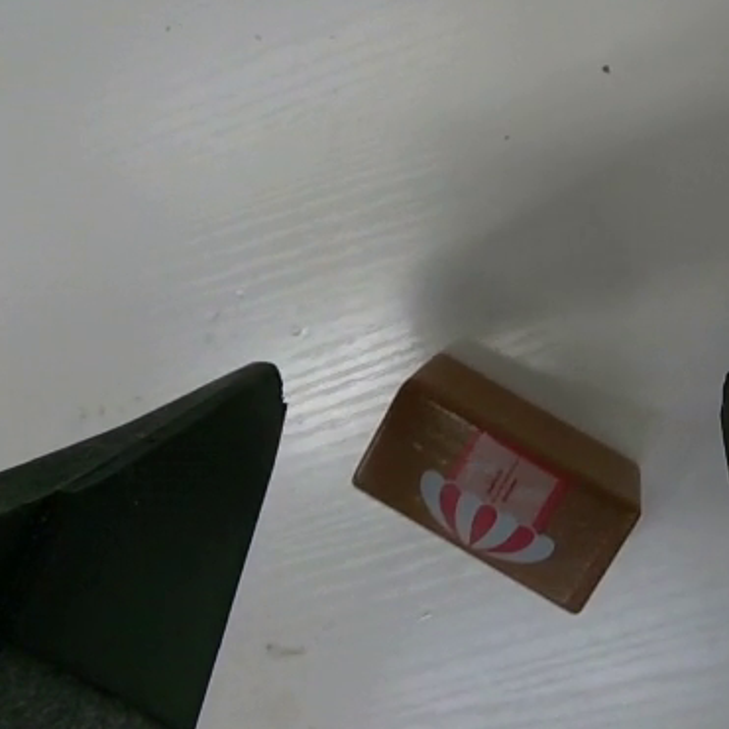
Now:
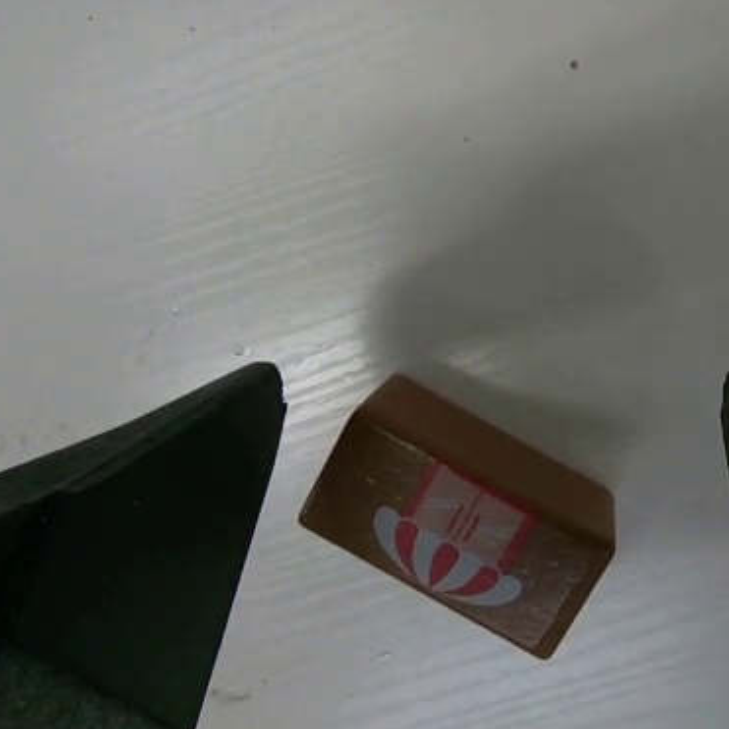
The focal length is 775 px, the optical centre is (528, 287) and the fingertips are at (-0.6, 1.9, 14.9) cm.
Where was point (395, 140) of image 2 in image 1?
[443, 138]
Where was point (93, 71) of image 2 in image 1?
[166, 77]
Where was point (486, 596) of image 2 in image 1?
[522, 554]
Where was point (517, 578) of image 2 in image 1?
[550, 538]
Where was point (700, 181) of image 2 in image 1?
[723, 178]
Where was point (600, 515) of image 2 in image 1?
[626, 482]
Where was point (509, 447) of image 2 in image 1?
[544, 420]
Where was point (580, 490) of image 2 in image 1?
[608, 460]
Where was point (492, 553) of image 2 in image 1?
[527, 514]
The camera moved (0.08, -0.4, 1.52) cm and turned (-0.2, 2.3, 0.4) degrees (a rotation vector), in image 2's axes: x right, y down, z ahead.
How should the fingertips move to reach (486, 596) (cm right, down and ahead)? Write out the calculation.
In image 1: (522, 554)
Lens distortion: small
With the camera's turn undone = (522, 554) rotated by (0.2, -2.3, -0.4) degrees = (493, 551)
Shift in y = 551 - 596 = -45 px
Pixels from centre = 551 - 287 = 264 px
Depth = (focal length · move down - pixels from centre · move ahead) / shift = (775 · (-0.4) - 264 · 1.52) / (-45) = (-310 - 401.28) / (-45) = -711.28 / (-45) = 15.8 cm
Right of the camera = (x - centre x) · depth / focal length = (486 - 528) · 15.8 / 775 = -0.9 cm
Down from the camera = (y - centre y) · depth / focal length = (596 - 287) · 15.8 / 775 = 6.3 cm
Offset = (right, down, depth) - fingertips = (-0.9, 6.3, 15.8) - (-0.6, 1.9, 14.9) = (-0.3, 4.4, 0.9) cm
Is that point where the fingertips would close? no
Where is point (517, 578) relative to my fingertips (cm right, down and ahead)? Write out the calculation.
In image 1: (550, 538)
Lens distortion: small
With the camera's turn undone = (550, 538) rotated by (0.2, -2.3, -0.4) degrees = (521, 535)
Shift in y = 535 - 578 = -43 px
Pixels from centre = 535 - 287 = 248 px
Depth = (focal length · move down - pixels from centre · move ahead) / shift = (775 · (-0.4) - 248 · 1.52) / (-43) = (-310 - 376.96) / (-43) = -686.96 / (-43) = 16.0 cm
Right of the camera = (x - centre x) · depth / focal length = (517 - 528) · 16.0 / 775 = -0.2 cm
Down from the camera = (y - centre y) · depth / focal length = (578 - 287) · 16.0 / 775 = 6.0 cm
Offset = (right, down, depth) - fingertips = (-0.2, 6.0, 16.0) - (-0.6, 1.9, 14.9) = (0.4, 4.1, 1.1) cm
Is that point where the fingertips would close? no
